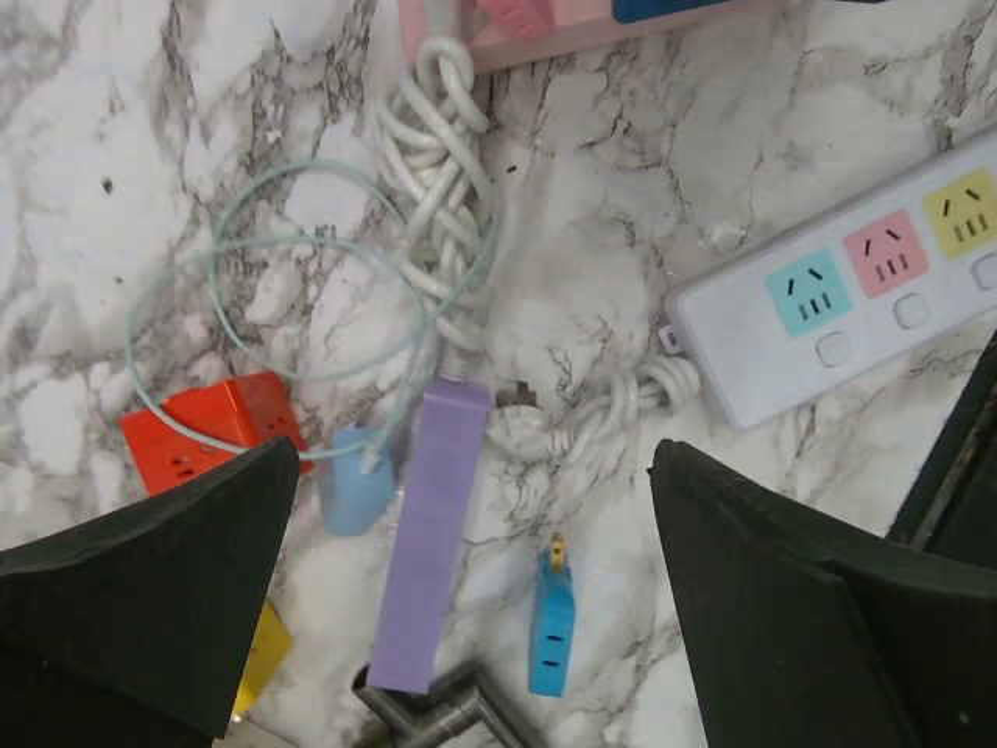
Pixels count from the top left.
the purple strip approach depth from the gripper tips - 4.7 centimetres
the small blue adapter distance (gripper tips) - 16.8 centimetres
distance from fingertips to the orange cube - 18.5 centimetres
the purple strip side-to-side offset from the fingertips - left: 2.8 centimetres
